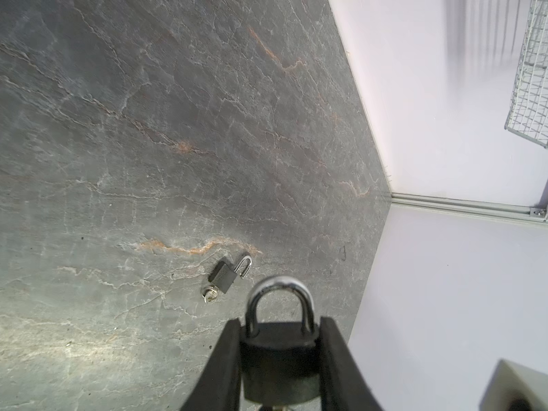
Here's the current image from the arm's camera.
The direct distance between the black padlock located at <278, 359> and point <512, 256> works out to 857 millimetres.
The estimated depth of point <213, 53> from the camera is 259 millimetres.
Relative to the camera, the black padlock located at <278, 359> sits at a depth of 79 millimetres.
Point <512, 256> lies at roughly 628 millimetres from the camera.
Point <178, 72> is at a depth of 235 millimetres.
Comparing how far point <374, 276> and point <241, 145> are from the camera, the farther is point <374, 276>.
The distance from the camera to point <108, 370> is 225 millimetres.
